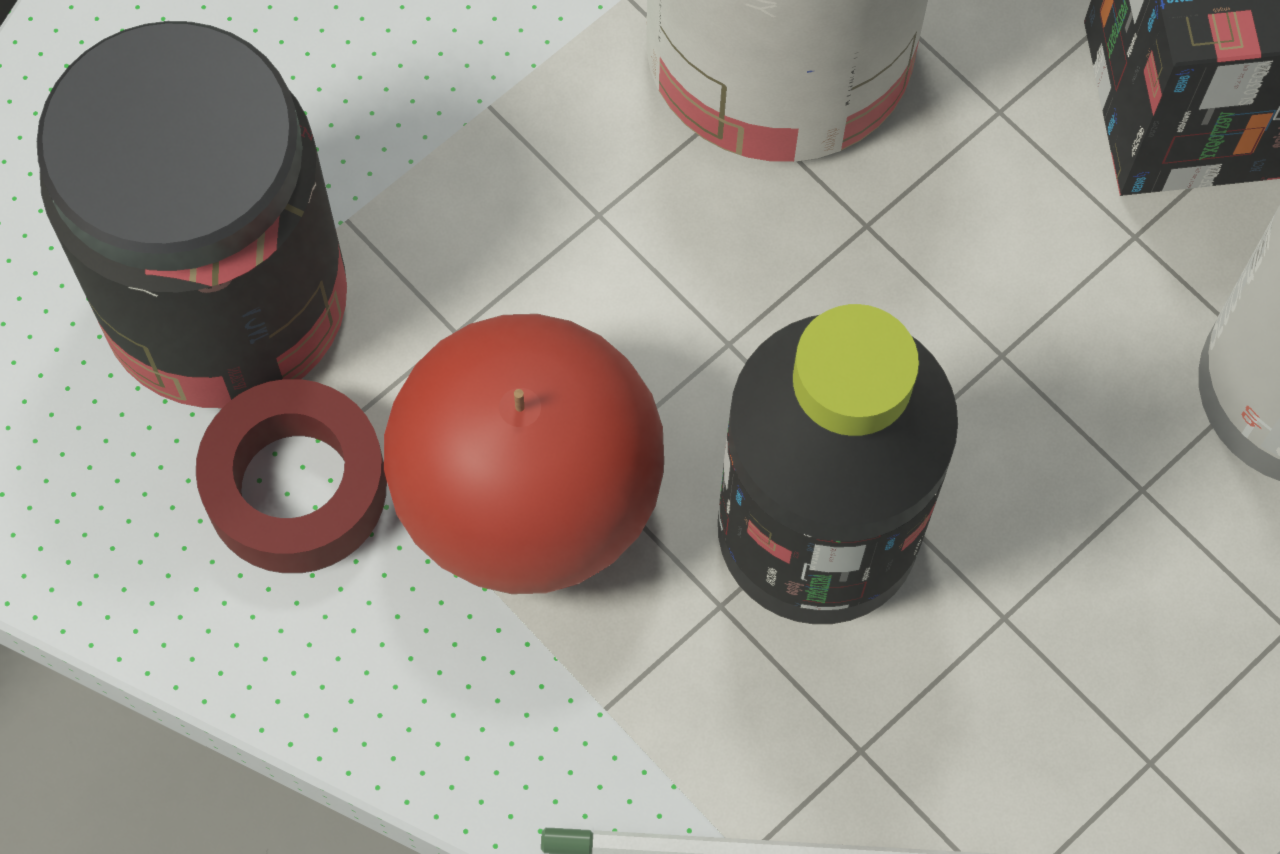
<question>How much more remote from the camera is point (981, 498) than the bottle at pixel (833, 464), in cm?</question>
<answer>~10.9 centimeters</answer>
<question>How much more remote from the camera is point (1263, 469) than point (924, 461), in cm?</question>
<answer>~10.0 centimeters</answer>
<question>How much more remote from the camera is point (9, 64) than point (259, 263), in cm?</question>
<answer>~12.4 centimeters</answer>
<question>The bottle at pixel (833, 464) and the jar at pixel (192, 210): distance, in cm?</question>
<answer>~17.8 centimeters</answer>
<question>Distance of the jar at pixel (192, 210) from the lens, in cm?</question>
<answer>~66.7 centimeters</answer>
